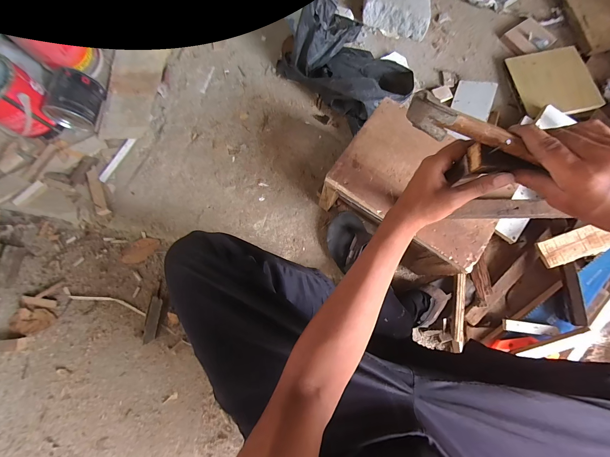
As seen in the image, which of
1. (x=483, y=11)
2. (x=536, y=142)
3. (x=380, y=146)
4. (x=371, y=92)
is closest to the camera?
(x=536, y=142)

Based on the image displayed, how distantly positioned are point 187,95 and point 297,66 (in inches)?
13.36

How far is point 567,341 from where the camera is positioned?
68.3 cm

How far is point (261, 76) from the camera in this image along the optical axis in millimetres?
799

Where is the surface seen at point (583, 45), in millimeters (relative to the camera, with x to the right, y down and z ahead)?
(877, -576, 808)

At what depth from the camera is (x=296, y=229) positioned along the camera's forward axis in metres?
0.694

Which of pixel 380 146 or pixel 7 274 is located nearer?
pixel 380 146

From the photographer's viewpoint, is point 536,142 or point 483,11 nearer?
point 536,142

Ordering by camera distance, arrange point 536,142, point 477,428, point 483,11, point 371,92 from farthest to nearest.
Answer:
point 483,11
point 371,92
point 477,428
point 536,142

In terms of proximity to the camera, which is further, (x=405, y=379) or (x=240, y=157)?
(x=240, y=157)

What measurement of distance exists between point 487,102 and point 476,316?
23.61 inches

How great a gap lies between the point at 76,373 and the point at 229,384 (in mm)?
559

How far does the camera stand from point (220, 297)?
38.8 cm

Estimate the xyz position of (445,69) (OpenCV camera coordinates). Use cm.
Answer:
(44.3, -50.1, 81.1)

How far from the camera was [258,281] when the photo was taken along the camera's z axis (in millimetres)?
414

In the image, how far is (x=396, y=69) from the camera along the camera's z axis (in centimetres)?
68.9

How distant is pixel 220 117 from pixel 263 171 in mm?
214

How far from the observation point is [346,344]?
0.292 metres

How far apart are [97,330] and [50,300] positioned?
0.159 metres

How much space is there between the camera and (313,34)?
26.56 inches

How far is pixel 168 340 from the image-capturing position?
668 millimetres

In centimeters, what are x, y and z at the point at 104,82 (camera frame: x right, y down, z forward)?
(-61.2, -44.6, 78.5)

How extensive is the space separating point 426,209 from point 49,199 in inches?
37.85
